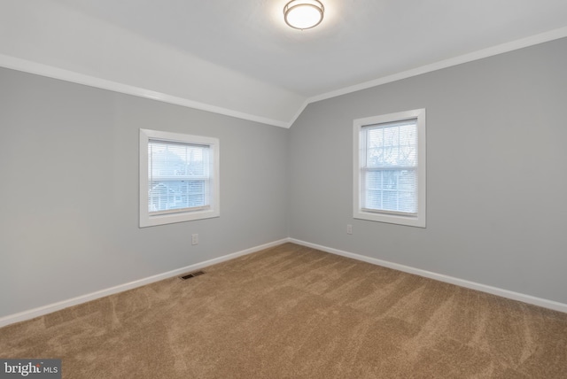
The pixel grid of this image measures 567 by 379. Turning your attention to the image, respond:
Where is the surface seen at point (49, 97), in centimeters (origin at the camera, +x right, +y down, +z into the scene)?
(-208, -81, 223)

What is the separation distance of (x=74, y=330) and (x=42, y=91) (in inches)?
80.2

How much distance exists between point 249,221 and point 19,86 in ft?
9.36

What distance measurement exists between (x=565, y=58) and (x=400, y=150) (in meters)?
1.56

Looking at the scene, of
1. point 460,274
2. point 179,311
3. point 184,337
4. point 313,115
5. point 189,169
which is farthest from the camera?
point 313,115

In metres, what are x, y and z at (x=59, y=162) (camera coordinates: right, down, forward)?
(-2.04, -0.25, 2.30)

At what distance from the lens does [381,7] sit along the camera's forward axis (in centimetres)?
192

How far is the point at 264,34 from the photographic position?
7.50ft

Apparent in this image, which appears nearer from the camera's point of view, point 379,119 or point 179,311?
point 179,311

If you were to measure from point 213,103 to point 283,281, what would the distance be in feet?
8.05

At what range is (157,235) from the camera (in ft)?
9.69

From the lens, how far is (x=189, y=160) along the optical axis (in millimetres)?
3303

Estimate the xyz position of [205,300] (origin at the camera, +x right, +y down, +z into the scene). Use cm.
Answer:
(-77, 110, 249)

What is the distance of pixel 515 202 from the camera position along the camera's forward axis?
2467 mm

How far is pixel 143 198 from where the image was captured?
111 inches

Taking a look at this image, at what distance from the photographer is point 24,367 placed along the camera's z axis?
1613 millimetres

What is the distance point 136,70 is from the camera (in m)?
2.55

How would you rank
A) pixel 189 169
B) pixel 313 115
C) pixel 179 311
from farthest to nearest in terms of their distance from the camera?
pixel 313 115 → pixel 189 169 → pixel 179 311

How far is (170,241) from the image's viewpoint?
10.1ft

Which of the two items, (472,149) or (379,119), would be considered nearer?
(472,149)

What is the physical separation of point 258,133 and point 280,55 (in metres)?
1.51

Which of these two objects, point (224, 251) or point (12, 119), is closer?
point (12, 119)

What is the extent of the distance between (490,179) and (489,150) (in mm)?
301
